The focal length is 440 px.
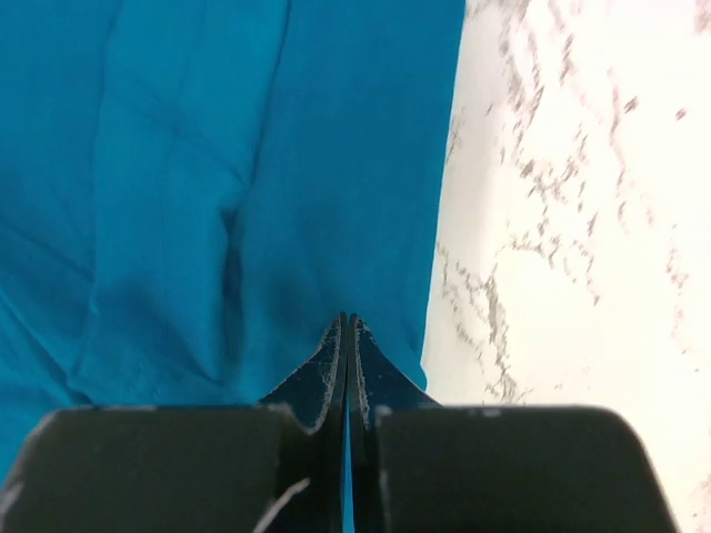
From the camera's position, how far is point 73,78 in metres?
0.120

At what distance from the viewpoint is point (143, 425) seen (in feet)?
0.109

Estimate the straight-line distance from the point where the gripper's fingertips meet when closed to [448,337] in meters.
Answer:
0.048

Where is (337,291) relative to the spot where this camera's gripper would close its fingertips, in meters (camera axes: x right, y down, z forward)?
(-0.004, -0.012, 0.002)

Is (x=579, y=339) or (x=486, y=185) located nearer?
(x=486, y=185)

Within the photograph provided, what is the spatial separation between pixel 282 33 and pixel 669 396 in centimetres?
23.7

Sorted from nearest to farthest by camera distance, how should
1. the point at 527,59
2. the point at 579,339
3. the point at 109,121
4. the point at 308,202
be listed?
the point at 109,121, the point at 308,202, the point at 527,59, the point at 579,339

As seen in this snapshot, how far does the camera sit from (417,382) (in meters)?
0.165

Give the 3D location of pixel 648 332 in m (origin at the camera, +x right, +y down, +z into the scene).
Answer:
(0.138, 0.031, 0.202)

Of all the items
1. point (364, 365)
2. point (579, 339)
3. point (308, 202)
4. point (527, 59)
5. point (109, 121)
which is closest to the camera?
point (364, 365)

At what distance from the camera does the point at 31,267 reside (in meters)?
0.120

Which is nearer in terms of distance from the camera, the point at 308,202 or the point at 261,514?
the point at 261,514

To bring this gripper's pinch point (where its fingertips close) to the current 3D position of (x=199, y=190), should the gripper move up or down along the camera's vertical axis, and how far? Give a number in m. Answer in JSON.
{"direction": "up", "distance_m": 0.043}

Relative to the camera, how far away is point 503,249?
0.175 meters

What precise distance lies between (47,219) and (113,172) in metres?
0.023

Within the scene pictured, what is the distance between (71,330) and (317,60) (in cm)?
10.9

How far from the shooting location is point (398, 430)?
3.3cm

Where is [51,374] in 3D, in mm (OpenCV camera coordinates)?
(-83, 30, 118)

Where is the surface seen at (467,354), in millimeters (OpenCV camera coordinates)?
(47, 36, 178)

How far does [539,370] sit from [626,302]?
5.2 cm

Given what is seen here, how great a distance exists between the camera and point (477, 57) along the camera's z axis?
0.160 meters

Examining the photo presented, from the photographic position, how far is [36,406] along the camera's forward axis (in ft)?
0.390

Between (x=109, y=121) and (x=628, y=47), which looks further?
(x=628, y=47)

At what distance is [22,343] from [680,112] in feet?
0.849

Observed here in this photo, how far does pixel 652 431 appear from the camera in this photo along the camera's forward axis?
0.697 feet

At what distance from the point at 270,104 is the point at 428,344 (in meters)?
0.106

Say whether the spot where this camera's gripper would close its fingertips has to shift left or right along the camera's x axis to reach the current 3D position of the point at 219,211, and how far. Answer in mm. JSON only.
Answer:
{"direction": "left", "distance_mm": 36}
